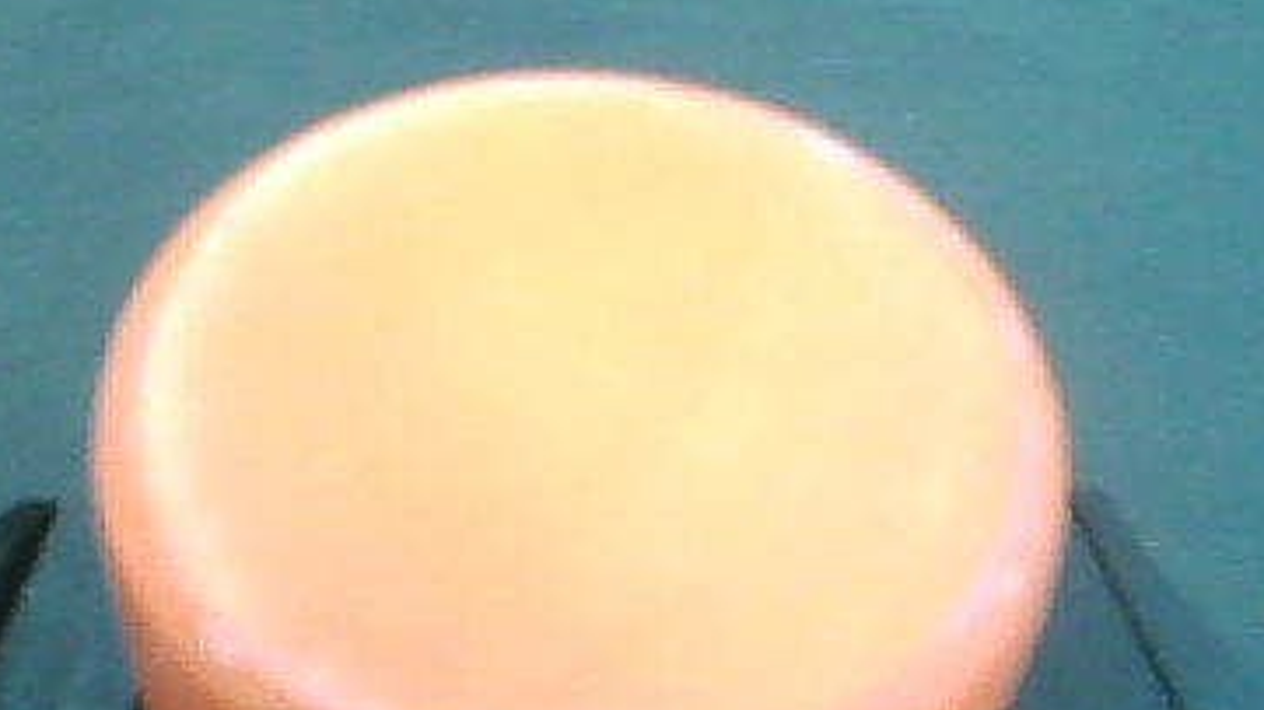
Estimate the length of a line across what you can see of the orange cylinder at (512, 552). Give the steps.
Actual size ≈ 4.5 cm
Edges: (106, 552), (1059, 552)
Size in the image = 1059 - 106 = 953 px
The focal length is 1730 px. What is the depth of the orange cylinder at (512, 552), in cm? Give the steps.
Distance = focal length × actual size / size in the image = 1730 × 4.5 / 953 = 8.2 cm
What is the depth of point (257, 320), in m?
0.092
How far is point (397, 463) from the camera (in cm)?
8.6
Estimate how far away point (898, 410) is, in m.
0.089
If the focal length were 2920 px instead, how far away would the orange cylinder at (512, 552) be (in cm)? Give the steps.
Distance = focal length × actual size / size in the image = 2920 × 4.5 / 953 = 13.8 cm
